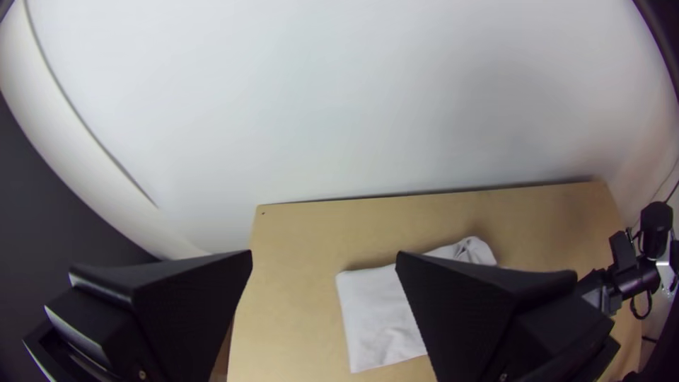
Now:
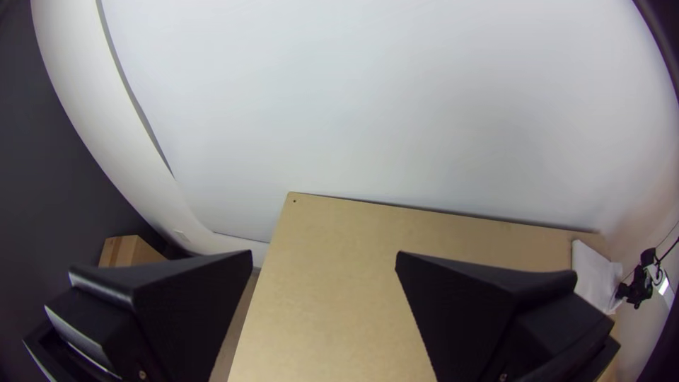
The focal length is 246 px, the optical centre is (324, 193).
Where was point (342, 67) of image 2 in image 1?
[255, 83]
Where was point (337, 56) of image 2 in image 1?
[246, 75]
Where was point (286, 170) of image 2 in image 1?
[247, 186]
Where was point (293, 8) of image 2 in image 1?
[195, 45]
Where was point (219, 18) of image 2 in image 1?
[144, 71]
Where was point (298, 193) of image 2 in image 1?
[266, 205]
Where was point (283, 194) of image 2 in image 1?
[254, 209]
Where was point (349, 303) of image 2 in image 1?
[322, 303]
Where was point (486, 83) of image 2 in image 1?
[406, 54]
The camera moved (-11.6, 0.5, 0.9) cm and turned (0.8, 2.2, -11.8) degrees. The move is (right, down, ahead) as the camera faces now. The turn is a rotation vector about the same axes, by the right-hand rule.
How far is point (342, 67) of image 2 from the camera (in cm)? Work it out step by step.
Match in image 1: (255, 83)
Lens distortion: too large to triangulate
Estimated depth ≈ 35.1 cm
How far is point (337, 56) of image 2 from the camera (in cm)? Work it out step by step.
Match in image 1: (246, 75)
Lens distortion: too large to triangulate
Estimated depth ≈ 33.6 cm
